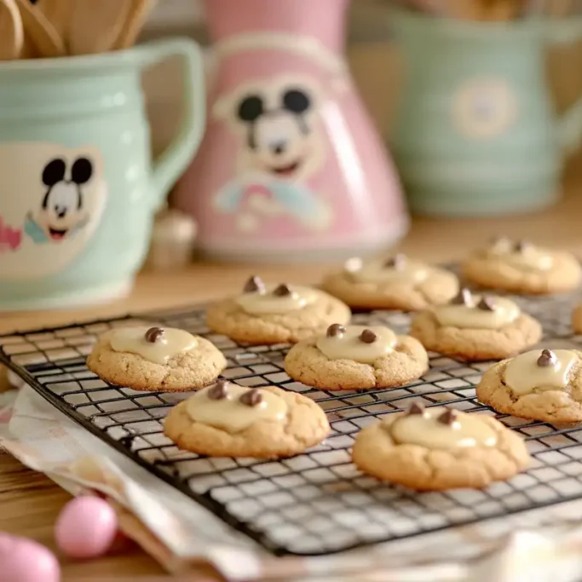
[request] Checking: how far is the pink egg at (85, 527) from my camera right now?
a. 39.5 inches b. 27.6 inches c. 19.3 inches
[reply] b. 27.6 inches
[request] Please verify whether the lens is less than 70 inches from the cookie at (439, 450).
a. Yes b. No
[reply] a. Yes
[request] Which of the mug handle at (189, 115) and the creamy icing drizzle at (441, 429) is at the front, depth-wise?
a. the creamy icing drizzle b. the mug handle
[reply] a. the creamy icing drizzle
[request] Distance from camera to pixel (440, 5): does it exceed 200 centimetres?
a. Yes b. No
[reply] b. No
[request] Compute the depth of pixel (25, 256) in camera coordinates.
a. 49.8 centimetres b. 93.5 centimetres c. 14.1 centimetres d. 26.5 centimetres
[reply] b. 93.5 centimetres
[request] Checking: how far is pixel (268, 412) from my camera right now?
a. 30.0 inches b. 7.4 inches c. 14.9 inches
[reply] a. 30.0 inches
